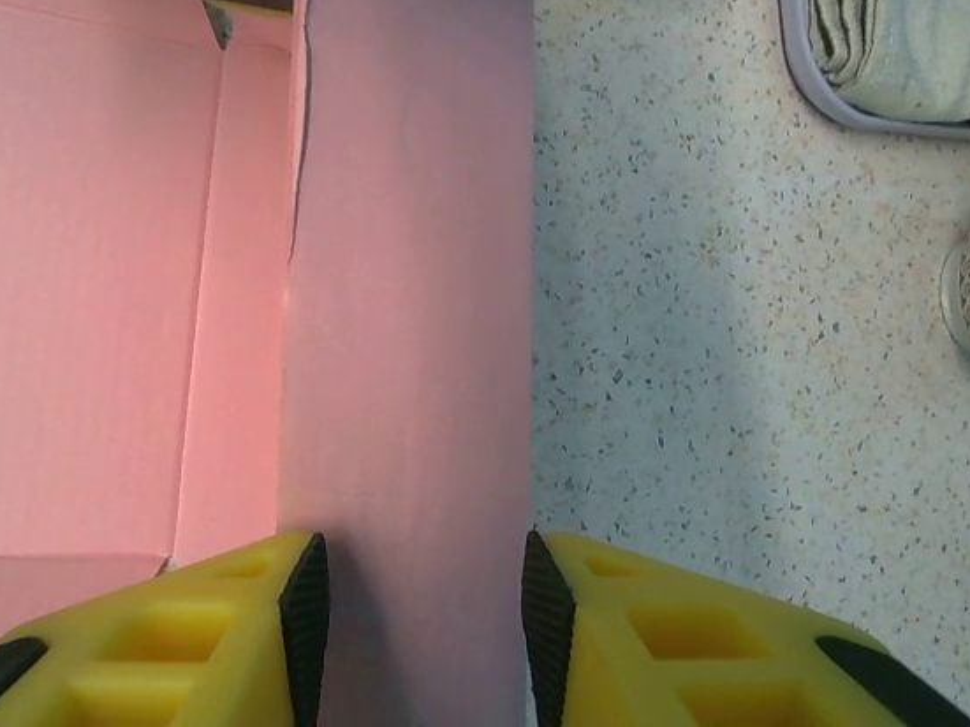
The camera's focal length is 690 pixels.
Tell me how far into the scene the pink sheet near 407,347 sits, measured from the camera.
=> About 4.1 in from the camera.
Verify: TCP axis passes within 1.6 in of the pink sheet near 407,347.
=> yes
